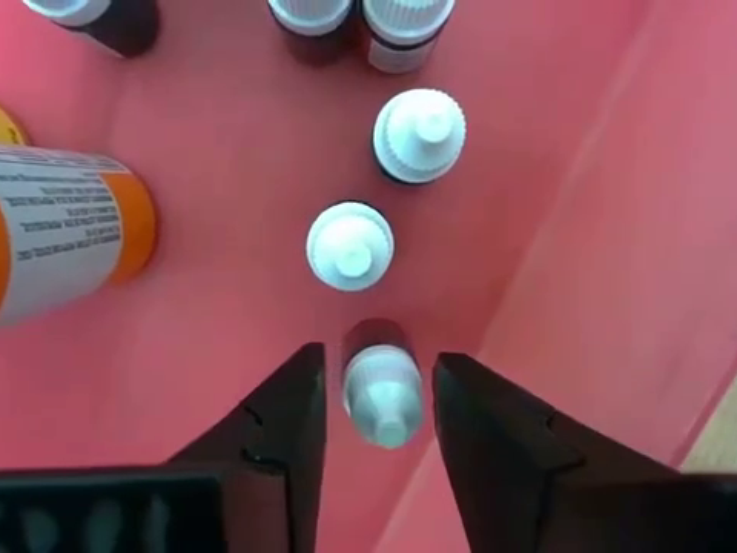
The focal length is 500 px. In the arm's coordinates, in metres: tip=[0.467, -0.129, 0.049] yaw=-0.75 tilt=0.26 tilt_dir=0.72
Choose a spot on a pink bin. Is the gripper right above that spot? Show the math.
Pink bin: pixel (618, 228)
Where the gripper would land: (386, 368)
Error right in the picture ≈ 0.066 m
Error up in the picture ≈ 0.032 m
Picture right, in the arm's axes = (cos(yaw), sin(yaw)) = (cos(-0.75), sin(-0.75)) = (0.732, -0.682)
Picture up, in the arm's axes = (-sin(yaw), cos(yaw)) = (0.682, 0.732)
Move = error right × picture right + error up × picture up = 0.066 × (0.732, -0.682) + 0.032 × (0.682, 0.732) = (0.070, -0.022) m
Target = tip + move = (0.467, -0.129) + (0.070, -0.022) = (0.537, -0.151) m
Length of the move = √(0.070² + (-0.022)²) = 0.073 m
Lined up (within 0.02 m)? 0.073 ≥ 0.02, so no
